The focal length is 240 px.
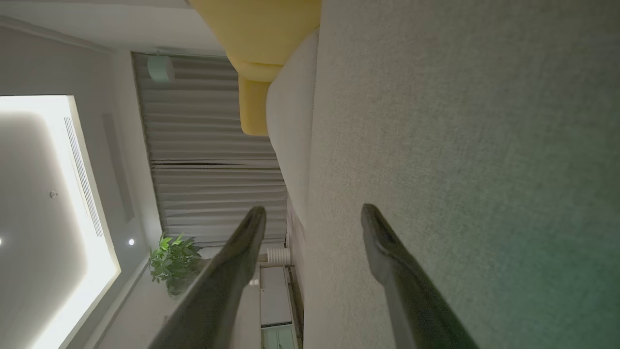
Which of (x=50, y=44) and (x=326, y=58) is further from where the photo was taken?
(x=50, y=44)

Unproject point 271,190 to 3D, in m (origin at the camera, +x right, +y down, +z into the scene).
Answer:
(-0.651, -0.053, 3.950)

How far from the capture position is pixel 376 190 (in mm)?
180

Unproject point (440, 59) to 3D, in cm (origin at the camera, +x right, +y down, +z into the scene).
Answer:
(6.7, -6.9, 12.1)

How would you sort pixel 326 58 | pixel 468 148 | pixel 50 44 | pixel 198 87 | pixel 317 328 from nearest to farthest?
pixel 468 148
pixel 326 58
pixel 317 328
pixel 50 44
pixel 198 87

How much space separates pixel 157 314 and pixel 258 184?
216.5cm

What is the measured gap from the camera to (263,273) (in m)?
3.110

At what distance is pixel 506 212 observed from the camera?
0.095 m

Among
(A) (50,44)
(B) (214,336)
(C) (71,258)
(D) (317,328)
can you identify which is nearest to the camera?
(B) (214,336)

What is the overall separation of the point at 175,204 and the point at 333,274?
4115mm

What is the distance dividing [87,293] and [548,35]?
3.771 meters

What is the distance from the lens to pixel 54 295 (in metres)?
2.171

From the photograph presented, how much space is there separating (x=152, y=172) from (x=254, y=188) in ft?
4.924

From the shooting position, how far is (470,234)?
0.361 ft

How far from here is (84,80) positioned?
8.248ft

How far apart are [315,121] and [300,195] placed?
35.4 cm

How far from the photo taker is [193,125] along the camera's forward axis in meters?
3.405

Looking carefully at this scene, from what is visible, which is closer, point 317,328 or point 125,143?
point 317,328

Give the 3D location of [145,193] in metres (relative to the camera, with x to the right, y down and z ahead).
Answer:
(-2.492, -0.012, 3.573)

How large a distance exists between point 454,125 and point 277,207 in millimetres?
4014

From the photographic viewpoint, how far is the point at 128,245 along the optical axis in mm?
3359

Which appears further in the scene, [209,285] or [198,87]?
[198,87]

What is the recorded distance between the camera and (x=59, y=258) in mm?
2256
